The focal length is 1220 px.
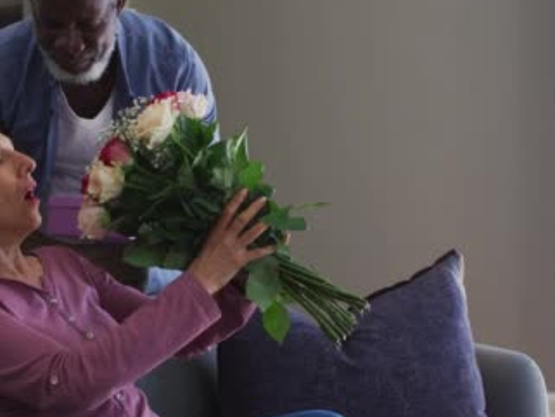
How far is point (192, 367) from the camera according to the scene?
8.45 feet

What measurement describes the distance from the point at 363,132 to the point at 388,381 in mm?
2071

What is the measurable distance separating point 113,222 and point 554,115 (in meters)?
2.63

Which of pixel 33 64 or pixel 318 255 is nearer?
pixel 33 64

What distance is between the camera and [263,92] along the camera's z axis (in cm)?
472

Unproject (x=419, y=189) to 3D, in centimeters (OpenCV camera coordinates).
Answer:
(50, -7, 439)

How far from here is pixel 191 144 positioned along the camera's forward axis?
1860mm

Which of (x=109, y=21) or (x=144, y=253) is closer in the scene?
(x=144, y=253)

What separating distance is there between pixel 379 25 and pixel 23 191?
9.01ft

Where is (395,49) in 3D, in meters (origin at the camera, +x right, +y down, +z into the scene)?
(0.42, -0.58, 4.45)

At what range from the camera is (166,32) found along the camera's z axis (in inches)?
102

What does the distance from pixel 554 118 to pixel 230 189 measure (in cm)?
258

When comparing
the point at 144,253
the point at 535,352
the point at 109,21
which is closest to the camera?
the point at 144,253

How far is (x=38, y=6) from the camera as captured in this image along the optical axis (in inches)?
88.9

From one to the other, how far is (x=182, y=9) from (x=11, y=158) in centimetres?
307

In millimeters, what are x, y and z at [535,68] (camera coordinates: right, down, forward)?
(879, -479, 4222)

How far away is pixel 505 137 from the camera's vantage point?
14.0ft

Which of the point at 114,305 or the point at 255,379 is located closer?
the point at 114,305

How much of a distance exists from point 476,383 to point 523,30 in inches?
77.1

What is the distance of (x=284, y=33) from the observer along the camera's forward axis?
4.67 meters

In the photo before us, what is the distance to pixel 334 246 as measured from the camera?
455 centimetres

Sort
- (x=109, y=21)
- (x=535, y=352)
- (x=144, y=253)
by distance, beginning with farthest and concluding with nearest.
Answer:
1. (x=535, y=352)
2. (x=109, y=21)
3. (x=144, y=253)

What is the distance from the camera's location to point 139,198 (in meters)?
1.86
